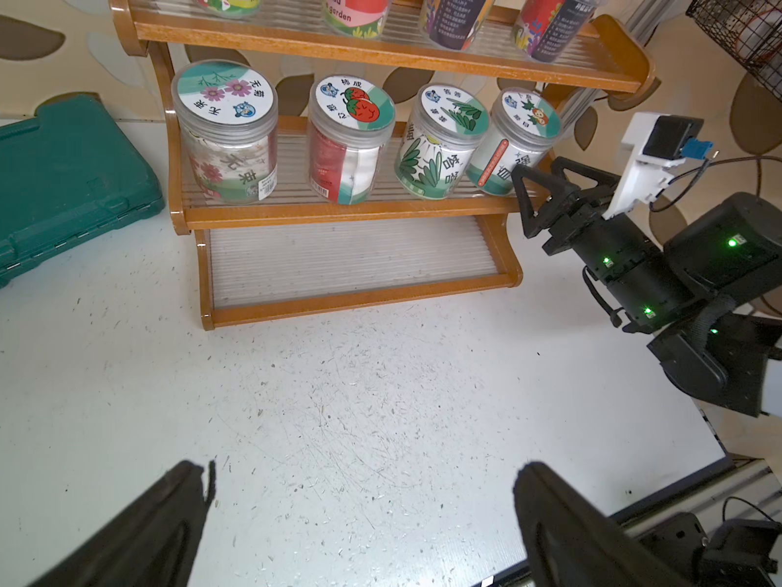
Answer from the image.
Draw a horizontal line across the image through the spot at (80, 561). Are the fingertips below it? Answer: No.
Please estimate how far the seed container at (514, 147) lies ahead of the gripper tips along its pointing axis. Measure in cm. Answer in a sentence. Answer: The remaining forward travel before the fingers are even with the seed container at (514, 147) is 34.5 cm.
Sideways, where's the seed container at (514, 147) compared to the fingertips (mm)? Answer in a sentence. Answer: Laterally, the seed container at (514, 147) lies away from the gripper tips by 175 mm right.
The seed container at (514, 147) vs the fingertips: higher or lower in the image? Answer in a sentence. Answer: In the image, the seed container at (514, 147) appears higher than the fingertips.
